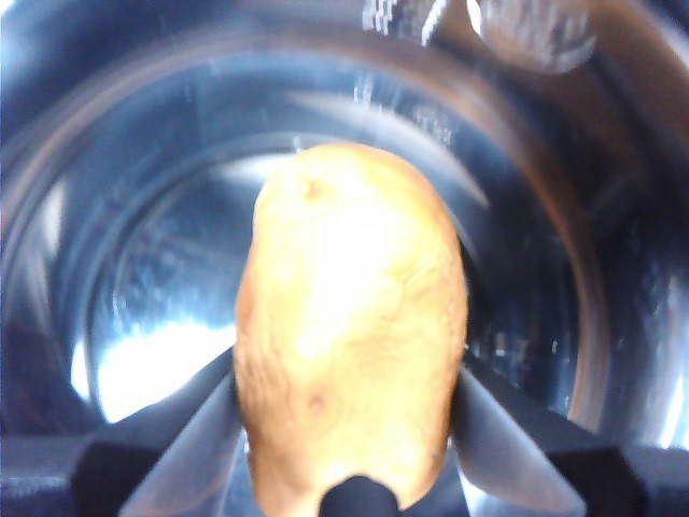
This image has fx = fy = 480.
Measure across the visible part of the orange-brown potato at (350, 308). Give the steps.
Actual size ≈ 6.6 cm
Edge pixels: (350, 143), (350, 476)
Size in the image = 476 − 143 = 333 px
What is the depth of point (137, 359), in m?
0.177
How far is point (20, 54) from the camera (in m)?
0.121
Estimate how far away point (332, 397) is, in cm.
8.5
